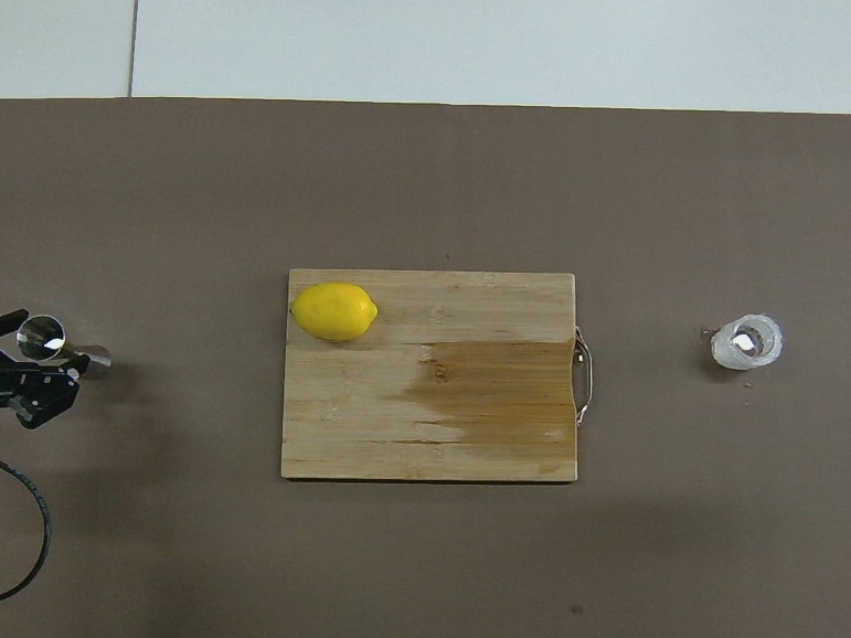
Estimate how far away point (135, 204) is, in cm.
90.2
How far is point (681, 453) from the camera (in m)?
0.878
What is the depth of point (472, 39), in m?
0.951
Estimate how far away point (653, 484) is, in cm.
87.1
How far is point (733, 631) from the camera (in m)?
0.851
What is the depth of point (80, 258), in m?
0.895
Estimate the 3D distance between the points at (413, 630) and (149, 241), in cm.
55.0
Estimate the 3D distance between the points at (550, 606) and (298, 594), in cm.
28.3
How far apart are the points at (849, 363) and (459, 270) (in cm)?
47.3
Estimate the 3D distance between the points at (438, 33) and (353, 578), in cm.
67.5
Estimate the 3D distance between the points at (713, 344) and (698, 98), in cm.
31.8
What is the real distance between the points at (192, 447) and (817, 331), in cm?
74.2
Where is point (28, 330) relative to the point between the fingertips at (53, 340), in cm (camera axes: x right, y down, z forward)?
-1.9, -0.9, -1.4
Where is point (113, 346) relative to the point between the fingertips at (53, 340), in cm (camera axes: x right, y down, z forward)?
1.9, -0.1, 9.9
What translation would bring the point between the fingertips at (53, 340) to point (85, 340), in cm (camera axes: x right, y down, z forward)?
-1.4, -0.8, 9.9
